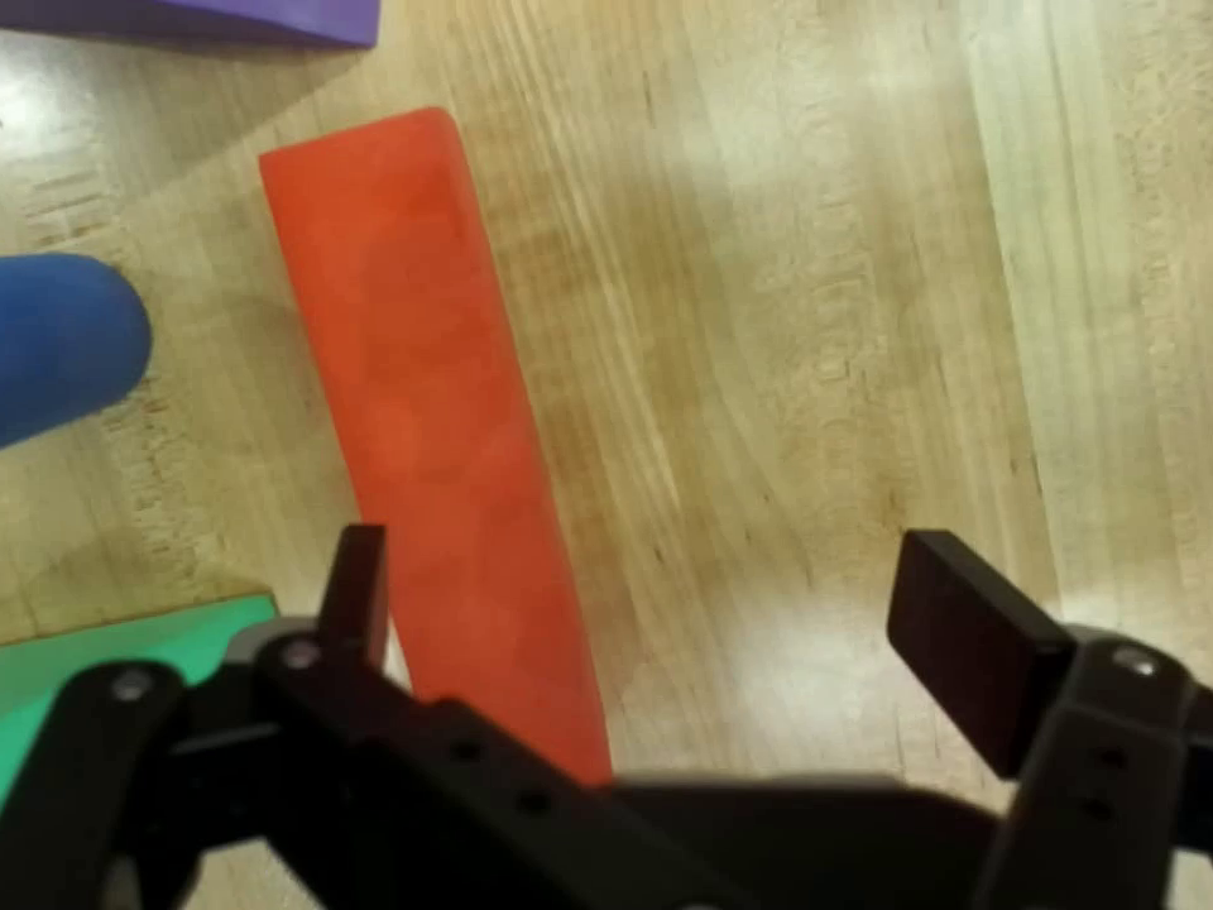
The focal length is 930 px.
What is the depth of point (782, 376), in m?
0.213
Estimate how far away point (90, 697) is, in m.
0.102
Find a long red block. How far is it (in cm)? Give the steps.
Location: (372, 191)
Edges: (356, 489), (537, 438)
Apparent span = sqrt((537 - 356)^2 + (489 - 438)^2) = 188 px
True span: about 3.8 cm
Depth = focal length * true span / apparent span = 930 * 3.8 / 188 = 18.8 cm
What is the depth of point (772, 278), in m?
0.208
